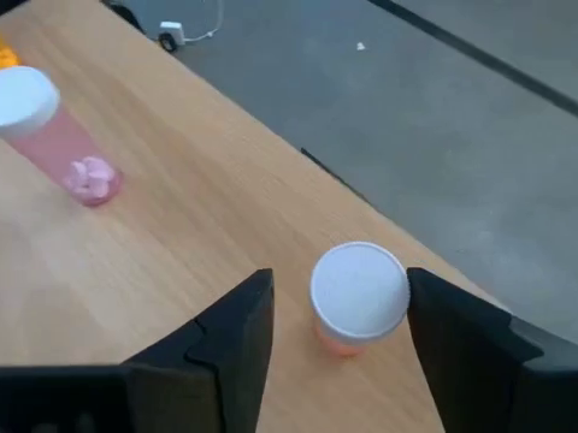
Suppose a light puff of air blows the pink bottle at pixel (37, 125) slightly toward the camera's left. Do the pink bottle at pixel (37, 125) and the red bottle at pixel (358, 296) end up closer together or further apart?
further apart

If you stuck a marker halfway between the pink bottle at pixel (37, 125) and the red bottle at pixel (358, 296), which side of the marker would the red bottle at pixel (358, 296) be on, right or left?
right

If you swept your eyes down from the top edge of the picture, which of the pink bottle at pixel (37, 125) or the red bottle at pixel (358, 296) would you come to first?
the pink bottle

